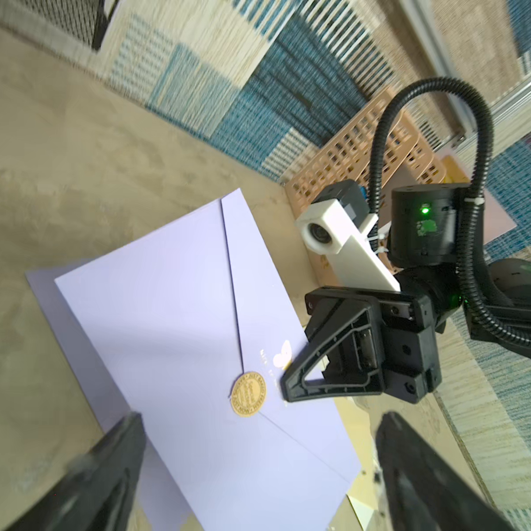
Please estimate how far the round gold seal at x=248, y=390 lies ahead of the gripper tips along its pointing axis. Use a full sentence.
The gripper's remaining advance to be level with the round gold seal at x=248, y=390 is 0.070 metres.

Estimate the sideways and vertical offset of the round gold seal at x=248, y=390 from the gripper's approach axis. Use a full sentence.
The sideways and vertical offset from the gripper's axis to the round gold seal at x=248, y=390 is 0.011 metres to the left and 0.067 metres down.

